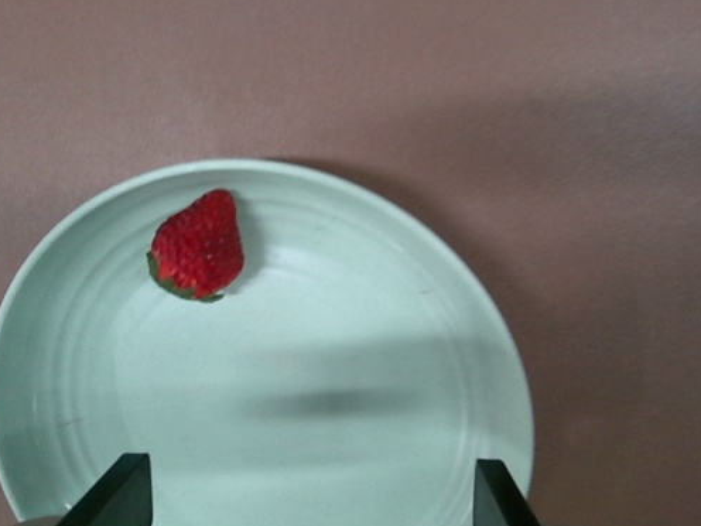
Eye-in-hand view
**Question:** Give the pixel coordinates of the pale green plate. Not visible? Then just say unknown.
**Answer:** (485, 361)

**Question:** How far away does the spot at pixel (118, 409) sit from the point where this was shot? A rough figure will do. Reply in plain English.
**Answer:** It's about 22 cm away.

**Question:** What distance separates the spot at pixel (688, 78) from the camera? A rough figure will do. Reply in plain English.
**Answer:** Estimated at 18 cm.

